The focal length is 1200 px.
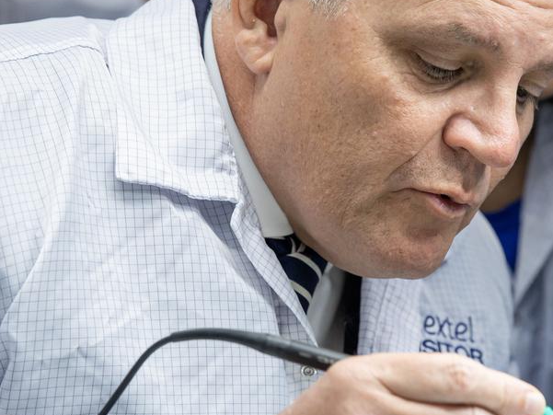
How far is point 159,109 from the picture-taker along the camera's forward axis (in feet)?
5.12

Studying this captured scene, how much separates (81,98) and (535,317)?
119cm

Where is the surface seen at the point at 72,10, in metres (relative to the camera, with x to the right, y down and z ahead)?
(-0.51, -0.50, 3.07)

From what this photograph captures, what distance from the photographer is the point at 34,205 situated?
4.68ft

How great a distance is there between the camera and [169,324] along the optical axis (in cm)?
143

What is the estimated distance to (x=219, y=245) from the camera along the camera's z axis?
149 cm

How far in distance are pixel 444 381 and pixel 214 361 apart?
16.0 inches

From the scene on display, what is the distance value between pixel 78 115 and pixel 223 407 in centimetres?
40

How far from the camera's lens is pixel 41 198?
1435 mm

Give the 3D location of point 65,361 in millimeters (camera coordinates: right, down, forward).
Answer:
(-233, 171, 1371)

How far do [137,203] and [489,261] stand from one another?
71 cm

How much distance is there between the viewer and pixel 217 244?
1491 millimetres

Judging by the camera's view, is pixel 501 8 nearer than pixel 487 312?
Yes

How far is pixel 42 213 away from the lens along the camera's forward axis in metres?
1.43

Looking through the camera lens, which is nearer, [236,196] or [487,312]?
[236,196]

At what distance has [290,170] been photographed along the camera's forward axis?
4.89 feet

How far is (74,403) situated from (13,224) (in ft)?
0.71

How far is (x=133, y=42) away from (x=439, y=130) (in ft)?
1.54

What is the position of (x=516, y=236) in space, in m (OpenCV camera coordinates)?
(0.49, 0.06, 2.40)

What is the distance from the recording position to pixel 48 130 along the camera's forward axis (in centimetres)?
148
